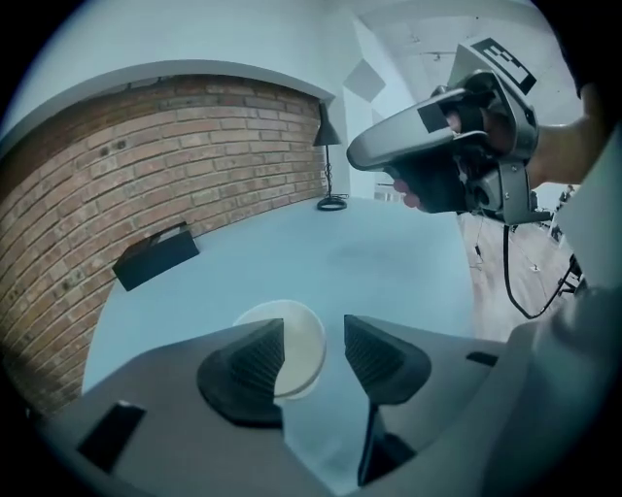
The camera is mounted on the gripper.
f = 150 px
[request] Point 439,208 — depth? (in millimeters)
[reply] Somewhere near 112 millimeters.
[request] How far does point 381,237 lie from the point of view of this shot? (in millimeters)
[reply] Around 377 millimeters.
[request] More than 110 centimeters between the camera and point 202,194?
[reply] Nope.
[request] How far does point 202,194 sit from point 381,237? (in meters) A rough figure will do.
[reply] approx 0.67 meters
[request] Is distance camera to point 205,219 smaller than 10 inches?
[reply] Nope.
